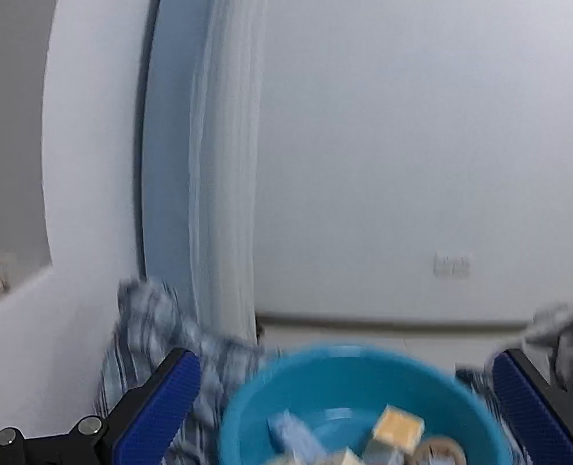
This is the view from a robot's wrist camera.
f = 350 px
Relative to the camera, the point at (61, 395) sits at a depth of 56 centimeters.
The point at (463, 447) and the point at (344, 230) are 107 centimeters apart.
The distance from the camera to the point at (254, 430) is 38 centimeters.
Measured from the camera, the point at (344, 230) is 139 centimeters away.
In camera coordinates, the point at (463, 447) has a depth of 37 centimeters.
